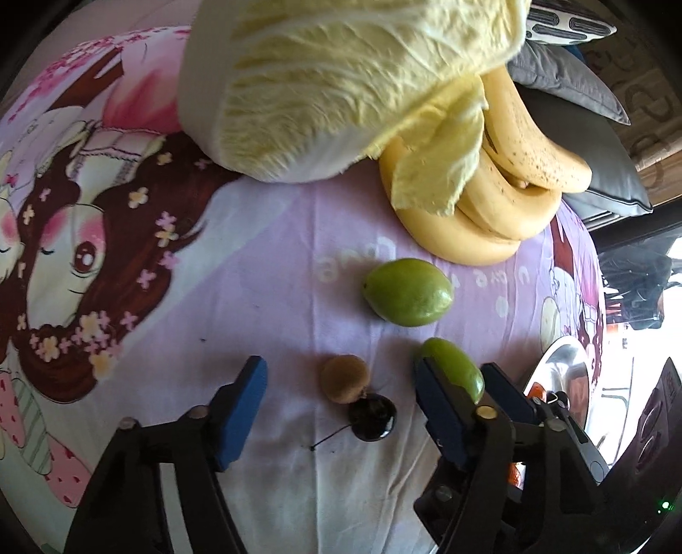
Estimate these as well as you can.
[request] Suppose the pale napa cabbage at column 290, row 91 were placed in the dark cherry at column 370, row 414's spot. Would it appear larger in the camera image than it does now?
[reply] no
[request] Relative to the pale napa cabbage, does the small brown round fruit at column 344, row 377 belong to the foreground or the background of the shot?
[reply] the background
